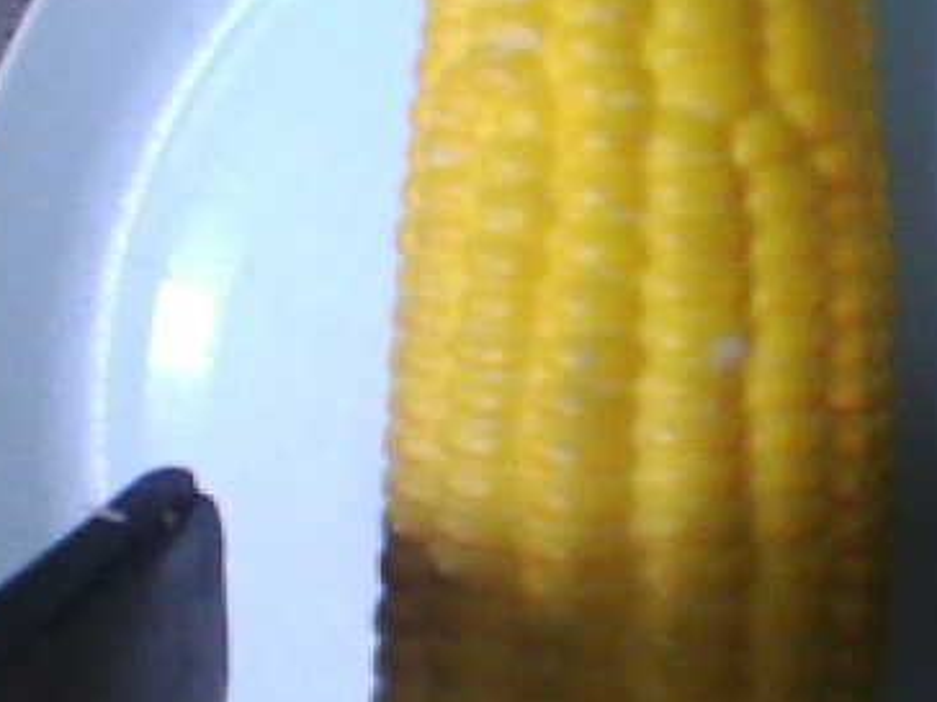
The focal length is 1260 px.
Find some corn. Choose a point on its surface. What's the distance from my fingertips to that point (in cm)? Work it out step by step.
Where the fingertips would meet: pixel (608, 551), depth: about 11.7 cm
Corn: pixel (639, 484), depth: about 9.8 cm
Forward = object depth - fingertip depth = 9.8 - 11.7 = -1.9 cm
Right of the fingertips: about 0.2 cm
Down from the fingertips: about -1.0 cm
Straight-line distance = sqrt(forward^2 + right^2 + down^2) = sqrt((-1.9)^2 + 0.2^2 + (-1.0)^2) = 2.2 cm
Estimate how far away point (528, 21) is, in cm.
10.6
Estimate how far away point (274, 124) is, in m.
0.177
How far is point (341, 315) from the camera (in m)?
0.170
